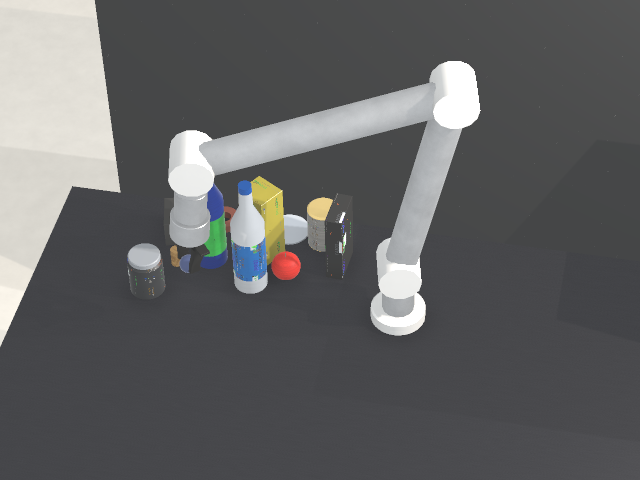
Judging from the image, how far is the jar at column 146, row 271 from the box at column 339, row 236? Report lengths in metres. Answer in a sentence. I get 0.44m.
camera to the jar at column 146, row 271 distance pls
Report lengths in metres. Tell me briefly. 4.01m or so.
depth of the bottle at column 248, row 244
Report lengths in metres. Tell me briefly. Depth: 3.97m.
